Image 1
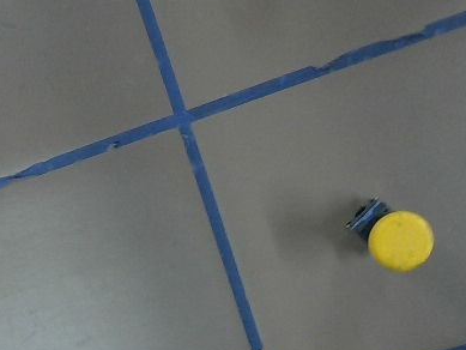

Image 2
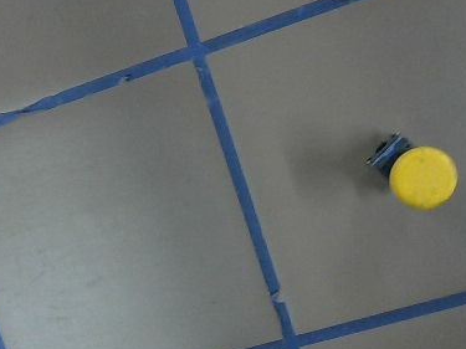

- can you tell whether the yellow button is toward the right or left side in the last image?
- Right
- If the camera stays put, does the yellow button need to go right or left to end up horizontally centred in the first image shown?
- Left
